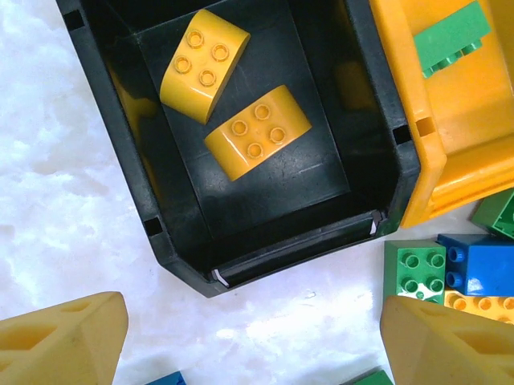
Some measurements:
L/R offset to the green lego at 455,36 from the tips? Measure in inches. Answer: right: 4.3 in
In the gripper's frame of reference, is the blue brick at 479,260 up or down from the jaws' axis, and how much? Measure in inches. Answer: down: 1.8 in
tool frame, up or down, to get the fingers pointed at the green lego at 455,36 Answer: up
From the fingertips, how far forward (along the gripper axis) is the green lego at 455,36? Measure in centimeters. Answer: approximately 12.4 cm
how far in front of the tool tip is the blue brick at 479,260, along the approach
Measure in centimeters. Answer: approximately 8.3 cm
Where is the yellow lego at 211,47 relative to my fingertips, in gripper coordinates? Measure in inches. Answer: left: 1.0 in, up: 2.7 in and forward: 5.2 in
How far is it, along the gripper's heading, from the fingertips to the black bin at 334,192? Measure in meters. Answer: approximately 0.121 m
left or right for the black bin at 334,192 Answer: right
